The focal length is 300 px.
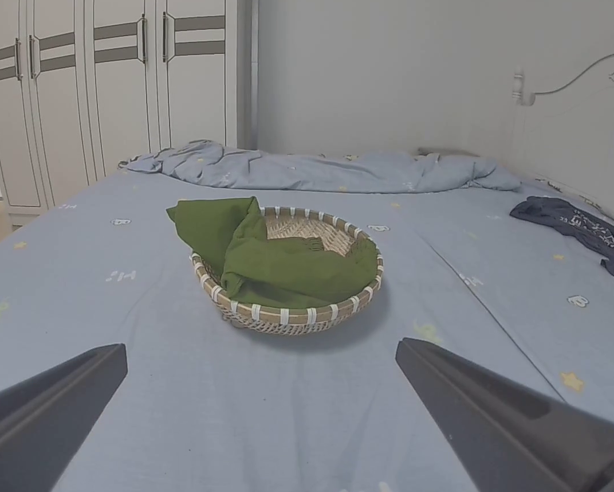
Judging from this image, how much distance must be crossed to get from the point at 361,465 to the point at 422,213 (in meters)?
0.70

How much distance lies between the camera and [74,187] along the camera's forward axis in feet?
4.44

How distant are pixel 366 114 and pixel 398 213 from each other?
132.0 cm

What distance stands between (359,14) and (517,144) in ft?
4.06

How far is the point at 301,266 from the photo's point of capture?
1.116 feet

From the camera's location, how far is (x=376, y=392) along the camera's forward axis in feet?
1.03

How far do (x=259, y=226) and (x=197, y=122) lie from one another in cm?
116.9

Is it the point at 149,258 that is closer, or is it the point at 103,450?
the point at 103,450

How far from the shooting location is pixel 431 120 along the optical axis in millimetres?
1922

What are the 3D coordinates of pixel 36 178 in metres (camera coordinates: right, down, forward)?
(-1.602, -0.357, 1.282)

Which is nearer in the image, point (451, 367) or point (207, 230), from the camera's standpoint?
point (451, 367)

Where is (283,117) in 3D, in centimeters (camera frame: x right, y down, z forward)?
(-13.7, -83.2, 181.0)

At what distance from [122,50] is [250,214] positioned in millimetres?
1368

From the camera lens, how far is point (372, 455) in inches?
9.80

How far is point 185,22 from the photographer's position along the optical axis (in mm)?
1046

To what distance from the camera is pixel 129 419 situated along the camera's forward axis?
24.2cm

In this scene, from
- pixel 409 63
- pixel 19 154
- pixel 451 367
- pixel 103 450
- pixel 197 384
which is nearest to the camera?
pixel 451 367

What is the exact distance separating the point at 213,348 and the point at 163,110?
1.32m

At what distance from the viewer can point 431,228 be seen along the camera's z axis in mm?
730

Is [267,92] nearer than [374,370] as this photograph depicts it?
No

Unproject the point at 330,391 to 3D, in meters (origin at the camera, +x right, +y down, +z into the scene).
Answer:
(0.028, 0.158, 0.312)

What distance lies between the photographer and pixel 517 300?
1.548 feet

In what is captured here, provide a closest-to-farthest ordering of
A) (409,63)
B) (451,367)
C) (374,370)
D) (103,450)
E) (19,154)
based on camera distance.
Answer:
(451,367) → (103,450) → (374,370) → (19,154) → (409,63)
